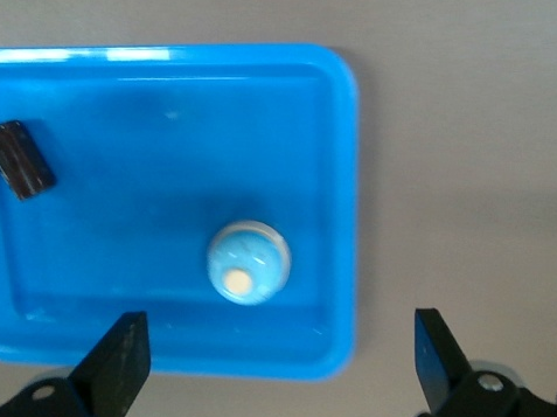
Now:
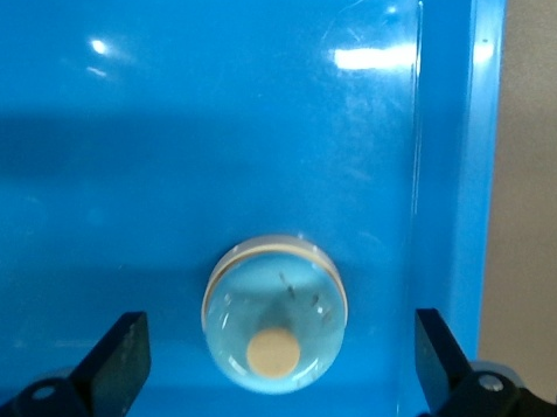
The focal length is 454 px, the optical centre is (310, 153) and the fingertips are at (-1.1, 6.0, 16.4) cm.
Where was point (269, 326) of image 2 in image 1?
[235, 267]
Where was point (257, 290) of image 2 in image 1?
[230, 249]
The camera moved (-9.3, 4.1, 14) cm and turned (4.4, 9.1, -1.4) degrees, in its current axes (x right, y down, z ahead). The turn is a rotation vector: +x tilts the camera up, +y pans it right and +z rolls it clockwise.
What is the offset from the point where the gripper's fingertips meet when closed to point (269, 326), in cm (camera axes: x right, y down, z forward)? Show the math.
Same point in image 1: (235, 267)
Lens distortion: small
With the camera's turn undone = (235, 267) rotated by (-4.4, -9.1, 1.4) degrees = (152, 308)
Shift in x = 152 - 269 = -117 px
Pixels from centre = 152 - 310 = -158 px
Depth = (focal length * move right - pixels from centre * move ahead) / shift = (454 * (-9.3) - (-158) * 14) / (-117) = (-4222.2 - (-2212)) / (-117) = -2010.2 / (-117) = 17.2 cm
Right of the camera = (x - centre x) * depth / focal length = (269 - 310) * 17.2 / 454 = -1.6 cm
Down from the camera = (y - centre y) * depth / focal length = (326 - 153) * 17.2 / 454 = 6.6 cm
From the fingertips = (right, down, depth) - fingertips = (-1.6, 6.6, 17.2) - (-1.1, 6.0, 16.4) = (-0.5, 0.6, 0.8) cm
Would closing now pinch that exact spot? maybe
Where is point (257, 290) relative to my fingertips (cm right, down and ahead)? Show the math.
Same point in image 1: (230, 249)
Lens distortion: small
With the camera's turn undone = (230, 249) rotated by (-4.4, -9.1, 1.4) degrees = (147, 288)
Shift in x = 147 - 257 = -110 px
Pixels from centre = 147 - 310 = -163 px
Depth = (focal length * move right - pixels from centre * move ahead) / shift = (454 * (-9.3) - (-163) * 14) / (-110) = (-4222.2 - (-2282)) / (-110) = -1940.2 / (-110) = 17.6 cm
Right of the camera = (x - centre x) * depth / focal length = (257 - 310) * 17.6 / 454 = -2.1 cm
Down from the camera = (y - centre y) * depth / focal length = (290 - 153) * 17.6 / 454 = 5.3 cm
From the fingertips = (right, down, depth) - fingertips = (-2.1, 5.3, 17.6) - (-1.1, 6.0, 16.4) = (-1.0, -0.7, 1.2) cm
Would closing now pinch that exact spot? maybe
